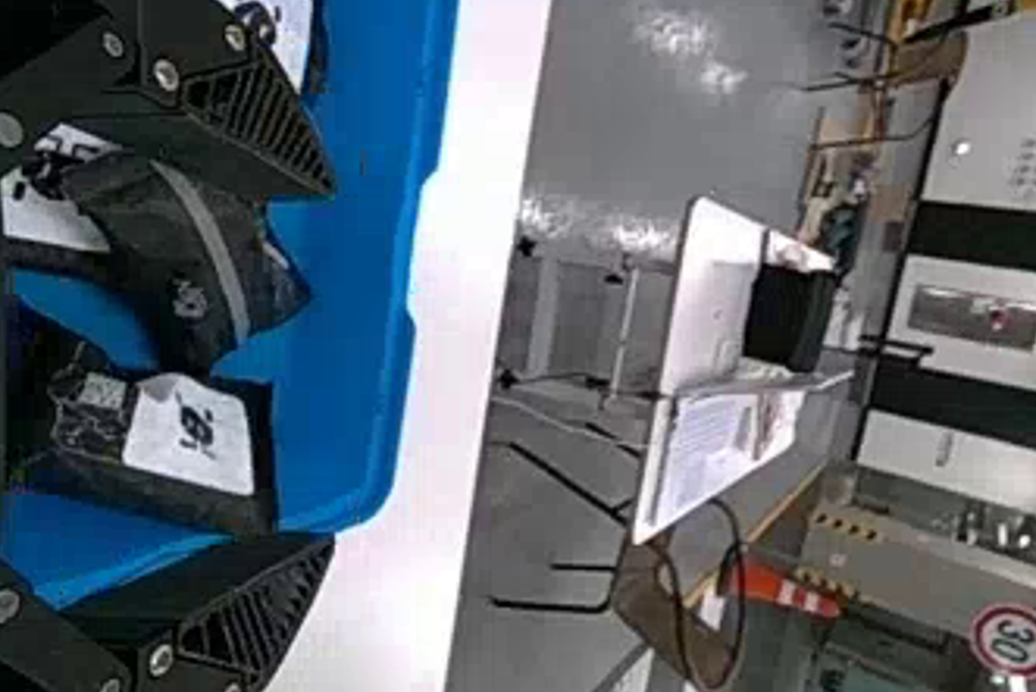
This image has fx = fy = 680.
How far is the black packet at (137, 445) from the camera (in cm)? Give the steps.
Physical size ≈ 5.9 cm
Edge pixels: (122, 510), (154, 373)
Size in pixels = √((154 - 122)² + (510 - 373)²) = 141 px
Distance = focal length · physical size / size in pixels = 680 · 5.9 / 141 = 28.5 cm
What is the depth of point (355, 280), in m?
0.387
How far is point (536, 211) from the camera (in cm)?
202.0
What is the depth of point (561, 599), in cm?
266.1
